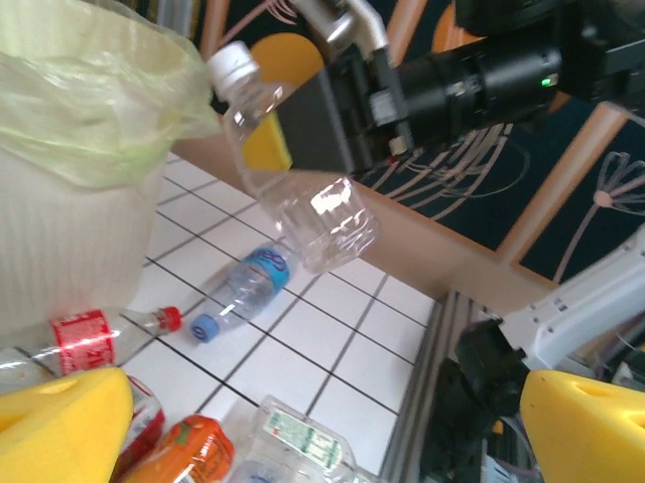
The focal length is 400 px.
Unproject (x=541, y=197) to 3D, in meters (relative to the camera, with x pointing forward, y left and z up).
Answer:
(0.676, -0.378, 0.079)

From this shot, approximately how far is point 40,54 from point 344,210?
0.43 metres

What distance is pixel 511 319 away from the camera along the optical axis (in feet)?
1.50

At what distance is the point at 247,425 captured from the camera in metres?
0.43

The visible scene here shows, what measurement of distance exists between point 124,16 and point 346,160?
0.38m

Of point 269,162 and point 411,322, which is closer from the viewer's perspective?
point 269,162

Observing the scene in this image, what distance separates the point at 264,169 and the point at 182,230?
459 mm

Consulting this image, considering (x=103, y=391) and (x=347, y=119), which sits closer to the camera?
(x=103, y=391)

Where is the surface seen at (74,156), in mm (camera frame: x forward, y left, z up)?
(298, 186, 66)

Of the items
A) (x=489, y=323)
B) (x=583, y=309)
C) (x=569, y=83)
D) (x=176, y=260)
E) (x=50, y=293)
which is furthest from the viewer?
(x=176, y=260)

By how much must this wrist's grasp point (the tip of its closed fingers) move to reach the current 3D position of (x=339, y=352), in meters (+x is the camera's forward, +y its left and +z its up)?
(0.463, -0.025, -0.118)

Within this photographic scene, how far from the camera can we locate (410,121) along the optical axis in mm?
243

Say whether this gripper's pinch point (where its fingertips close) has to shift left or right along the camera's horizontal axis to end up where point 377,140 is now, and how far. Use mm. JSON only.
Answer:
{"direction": "right", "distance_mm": 33}

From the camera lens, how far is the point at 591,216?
0.66m

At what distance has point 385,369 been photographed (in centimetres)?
56.0

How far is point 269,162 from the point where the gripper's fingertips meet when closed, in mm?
170

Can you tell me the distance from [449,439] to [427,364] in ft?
0.41

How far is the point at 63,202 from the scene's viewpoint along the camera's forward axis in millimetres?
323

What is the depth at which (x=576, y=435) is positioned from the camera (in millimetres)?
75

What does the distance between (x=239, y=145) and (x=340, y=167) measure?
0.235 ft

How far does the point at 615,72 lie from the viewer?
23.1cm

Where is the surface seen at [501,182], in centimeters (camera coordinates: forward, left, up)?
(69.2, -31.5, 10.7)

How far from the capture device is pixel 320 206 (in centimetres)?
25.7

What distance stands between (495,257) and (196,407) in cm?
58.2

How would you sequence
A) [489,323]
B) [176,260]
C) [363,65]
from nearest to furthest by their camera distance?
[363,65]
[489,323]
[176,260]

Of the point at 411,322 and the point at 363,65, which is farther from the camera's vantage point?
the point at 411,322

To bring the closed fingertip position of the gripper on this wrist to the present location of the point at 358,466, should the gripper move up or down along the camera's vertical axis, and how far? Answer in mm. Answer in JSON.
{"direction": "down", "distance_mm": 206}
